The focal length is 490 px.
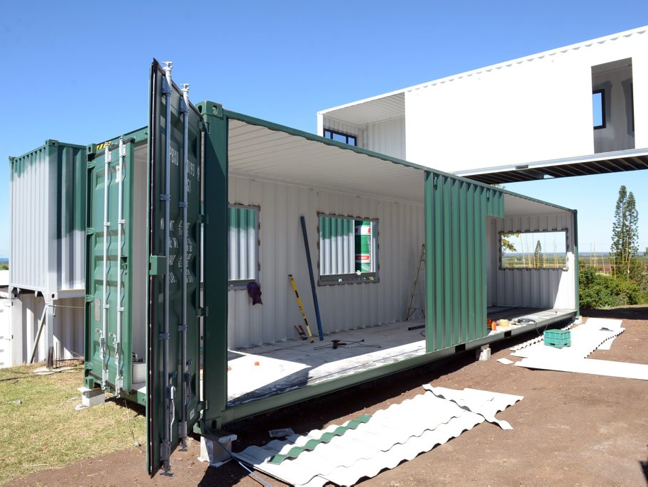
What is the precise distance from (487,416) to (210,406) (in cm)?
330

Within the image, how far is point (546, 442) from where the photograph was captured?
502 centimetres

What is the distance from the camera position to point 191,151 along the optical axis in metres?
3.97

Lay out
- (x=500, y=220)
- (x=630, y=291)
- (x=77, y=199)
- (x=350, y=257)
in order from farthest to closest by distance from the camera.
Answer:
(x=630, y=291)
(x=500, y=220)
(x=350, y=257)
(x=77, y=199)

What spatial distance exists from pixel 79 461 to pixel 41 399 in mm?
2119

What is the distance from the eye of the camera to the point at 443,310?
286 inches

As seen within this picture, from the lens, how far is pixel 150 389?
3.13 m

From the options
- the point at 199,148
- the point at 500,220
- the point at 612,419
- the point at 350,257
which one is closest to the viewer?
the point at 199,148

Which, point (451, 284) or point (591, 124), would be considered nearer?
point (451, 284)

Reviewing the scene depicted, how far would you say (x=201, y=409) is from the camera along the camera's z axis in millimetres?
4057

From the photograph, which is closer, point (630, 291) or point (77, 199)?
point (77, 199)

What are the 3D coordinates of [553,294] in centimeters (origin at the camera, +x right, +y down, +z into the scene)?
(603, 134, 1300)

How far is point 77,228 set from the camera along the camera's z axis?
23.6ft

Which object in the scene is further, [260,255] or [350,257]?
[350,257]

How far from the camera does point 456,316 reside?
7649mm

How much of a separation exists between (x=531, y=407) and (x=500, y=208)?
13.0ft

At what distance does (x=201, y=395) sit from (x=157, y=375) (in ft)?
3.37

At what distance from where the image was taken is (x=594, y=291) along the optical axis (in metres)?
17.4

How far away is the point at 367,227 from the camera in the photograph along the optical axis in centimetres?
985

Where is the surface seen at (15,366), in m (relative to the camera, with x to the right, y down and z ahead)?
(-4.84, 1.93, 7.70)

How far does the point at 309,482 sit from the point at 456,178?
522 centimetres

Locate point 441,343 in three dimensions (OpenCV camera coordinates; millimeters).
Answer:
(1703, 1457, 7200)

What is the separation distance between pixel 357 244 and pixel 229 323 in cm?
347
